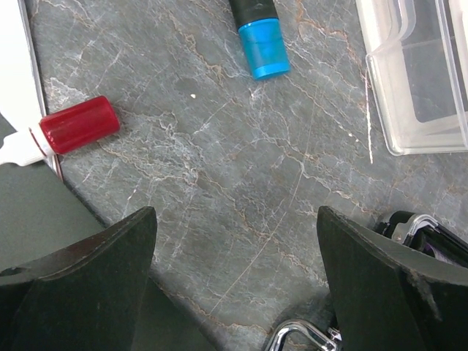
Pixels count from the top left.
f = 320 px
Q1. Should someone behind the camera, looking the same way, grab the organiser at pixel x=459, y=51 with their left or right hand if they want to reach across their body?
A1. left

Q2. Compared with the right side of the image, does the left side show more or less of the organiser at pixel x=459, y=51?
A2. less

